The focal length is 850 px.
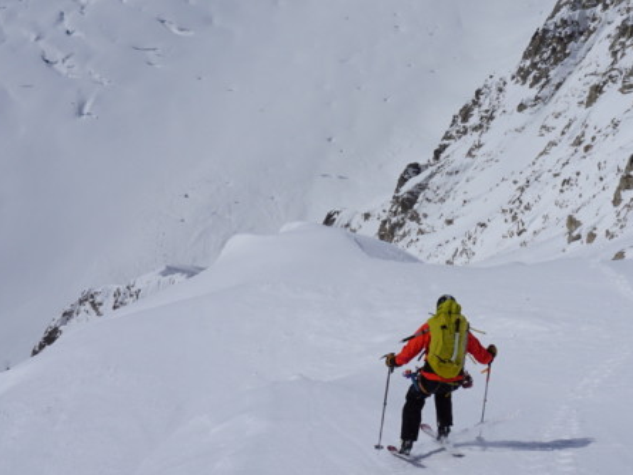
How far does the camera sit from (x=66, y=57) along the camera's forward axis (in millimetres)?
58126

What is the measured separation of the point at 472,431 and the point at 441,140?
4252 centimetres

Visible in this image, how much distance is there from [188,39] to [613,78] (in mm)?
33943

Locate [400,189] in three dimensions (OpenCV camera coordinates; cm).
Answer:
(434, -242, 4297)

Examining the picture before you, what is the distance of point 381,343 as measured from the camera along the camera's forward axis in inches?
504

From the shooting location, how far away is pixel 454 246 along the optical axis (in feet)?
112

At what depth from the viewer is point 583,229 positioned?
25.2 m

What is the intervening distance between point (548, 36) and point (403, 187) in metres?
11.5

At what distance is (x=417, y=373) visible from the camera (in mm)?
7925

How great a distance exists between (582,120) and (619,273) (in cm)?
2293

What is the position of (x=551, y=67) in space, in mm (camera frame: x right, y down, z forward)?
(12230, -8779, 42658)

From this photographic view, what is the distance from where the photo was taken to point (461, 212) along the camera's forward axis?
120ft

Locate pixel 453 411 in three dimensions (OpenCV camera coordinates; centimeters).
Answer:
(146, 182, 904)

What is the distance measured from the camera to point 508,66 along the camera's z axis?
5502 cm

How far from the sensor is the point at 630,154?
2773 centimetres

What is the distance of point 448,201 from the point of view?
38988 millimetres
